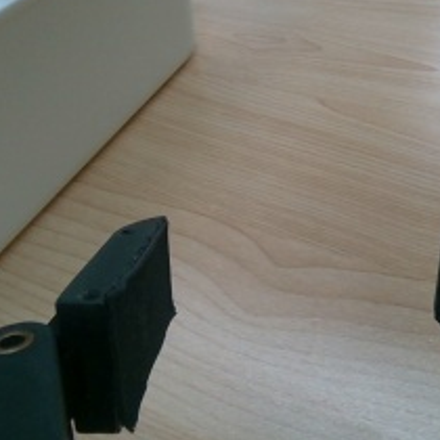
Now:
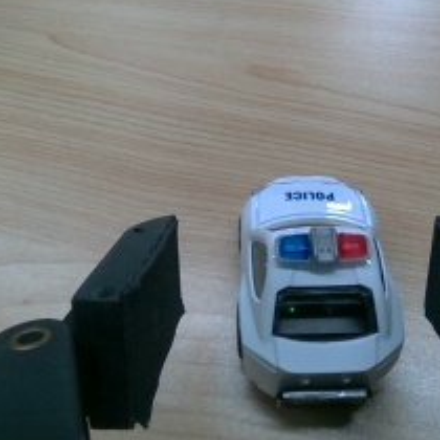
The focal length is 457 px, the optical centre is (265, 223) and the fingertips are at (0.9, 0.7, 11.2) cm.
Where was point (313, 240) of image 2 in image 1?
out of view
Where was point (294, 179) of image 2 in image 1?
out of view
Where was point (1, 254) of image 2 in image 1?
[310, 259]
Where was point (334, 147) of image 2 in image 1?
out of view
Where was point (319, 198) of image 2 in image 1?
out of view
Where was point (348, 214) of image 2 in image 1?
out of view
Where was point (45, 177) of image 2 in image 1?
[333, 206]
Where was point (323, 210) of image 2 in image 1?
out of view
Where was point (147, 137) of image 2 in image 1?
[410, 185]
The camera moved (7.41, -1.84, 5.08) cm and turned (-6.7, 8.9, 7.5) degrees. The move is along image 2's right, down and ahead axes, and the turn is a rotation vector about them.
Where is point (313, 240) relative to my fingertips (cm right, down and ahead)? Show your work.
In image 1: out of view, so can't triangulate
Depth by eye ≈ 10.3 cm
Right of the camera = (x - centre x) · depth / focal length = (313 - 265) · 10.3 / 457 = 1.1 cm
Down from the camera = (y - centre y) · depth / focal length = (240 - 223) · 10.3 / 457 = 0.4 cm
Offset = (right, down, depth) - fingertips = (1.1, 0.4, 10.3) - (0.9, 0.7, 11.2) = (0.2, -0.3, -0.9) cm
Between the fingers? yes
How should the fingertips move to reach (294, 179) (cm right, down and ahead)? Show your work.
In image 1: out of view, so can't triangulate
Depth by eye ≈ 14.0 cm
Right of the camera = (x - centre x) · depth / focal length = (294 - 265) · 14.0 / 457 = 0.9 cm
Down from the camera = (y - centre y) · depth / focal length = (179 - 223) · 14.0 / 457 = -1.3 cm
Offset = (right, down, depth) - fingertips = (0.9, -1.3, 14.0) - (0.9, 0.7, 11.2) = (0.0, -2.0, 2.8) cm
Between the fingers? no
